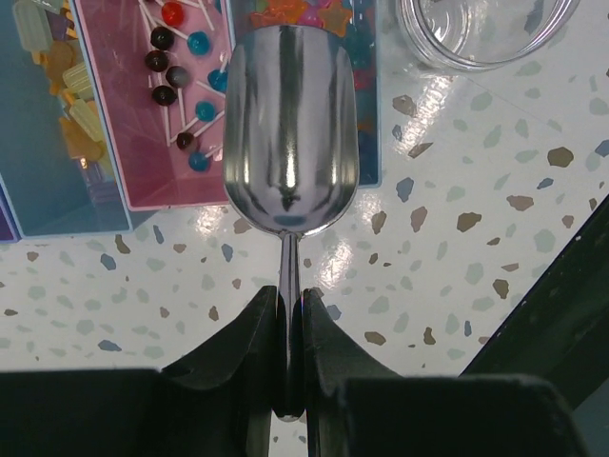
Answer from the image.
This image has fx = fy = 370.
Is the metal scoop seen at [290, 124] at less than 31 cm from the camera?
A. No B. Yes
B.
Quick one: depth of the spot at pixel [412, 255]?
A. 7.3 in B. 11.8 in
B.
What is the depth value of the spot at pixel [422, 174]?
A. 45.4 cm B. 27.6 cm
B.
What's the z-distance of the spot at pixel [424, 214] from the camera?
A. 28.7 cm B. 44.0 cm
A.
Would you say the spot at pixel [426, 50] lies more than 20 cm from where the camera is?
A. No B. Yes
B.
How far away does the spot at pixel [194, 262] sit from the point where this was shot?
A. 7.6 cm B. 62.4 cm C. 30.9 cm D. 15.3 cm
C.
